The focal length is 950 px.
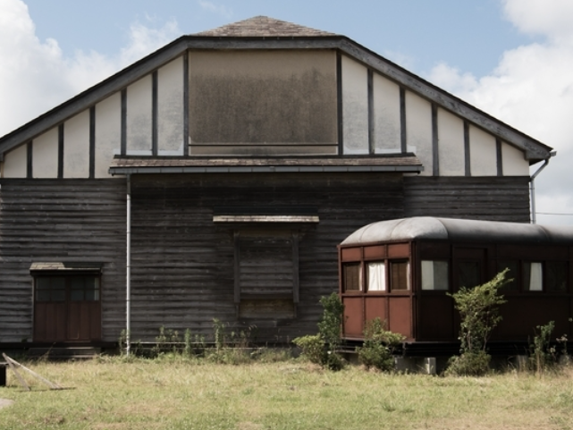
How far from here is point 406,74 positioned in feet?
77.6

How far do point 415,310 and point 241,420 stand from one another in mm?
6974

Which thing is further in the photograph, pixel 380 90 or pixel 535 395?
pixel 380 90

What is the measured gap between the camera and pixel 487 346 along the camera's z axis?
61.4 ft

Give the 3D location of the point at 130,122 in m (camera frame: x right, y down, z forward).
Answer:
(-3.90, -2.33, 23.71)

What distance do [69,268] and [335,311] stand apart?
23.2 ft

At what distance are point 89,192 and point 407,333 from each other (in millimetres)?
9296

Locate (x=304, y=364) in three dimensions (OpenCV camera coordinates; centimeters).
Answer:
(38, 320, 2040)

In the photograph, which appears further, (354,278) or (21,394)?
(354,278)

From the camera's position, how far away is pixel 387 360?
1829cm

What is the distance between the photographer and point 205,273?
76.7 feet

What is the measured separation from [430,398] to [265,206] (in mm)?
10069

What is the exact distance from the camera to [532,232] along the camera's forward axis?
64.7 feet

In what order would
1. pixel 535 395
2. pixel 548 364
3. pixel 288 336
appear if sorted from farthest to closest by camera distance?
pixel 288 336, pixel 548 364, pixel 535 395

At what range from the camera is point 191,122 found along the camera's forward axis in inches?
938

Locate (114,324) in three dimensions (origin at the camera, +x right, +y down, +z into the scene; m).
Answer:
(-4.23, 2.71, 23.40)

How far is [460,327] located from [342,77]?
807cm

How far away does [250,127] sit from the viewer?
78.4ft

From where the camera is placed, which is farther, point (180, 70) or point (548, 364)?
point (180, 70)

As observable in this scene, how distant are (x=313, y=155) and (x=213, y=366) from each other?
6.03 m

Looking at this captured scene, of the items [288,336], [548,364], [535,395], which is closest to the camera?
[535,395]

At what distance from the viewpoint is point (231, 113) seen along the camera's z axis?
78.5 ft

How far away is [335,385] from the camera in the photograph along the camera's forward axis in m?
16.4
